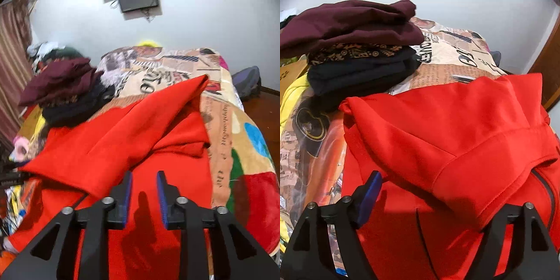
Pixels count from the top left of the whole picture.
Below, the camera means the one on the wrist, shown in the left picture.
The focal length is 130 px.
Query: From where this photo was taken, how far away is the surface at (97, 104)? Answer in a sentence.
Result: I'd estimate 44.6 cm.
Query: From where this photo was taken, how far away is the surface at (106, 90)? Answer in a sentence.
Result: I'd estimate 50.6 cm.
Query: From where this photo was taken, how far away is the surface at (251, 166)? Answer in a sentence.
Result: I'd estimate 18.1 cm.
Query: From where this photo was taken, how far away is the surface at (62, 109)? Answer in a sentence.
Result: I'd estimate 41.7 cm.
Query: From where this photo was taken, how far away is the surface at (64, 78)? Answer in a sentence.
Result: I'd estimate 31.7 cm.
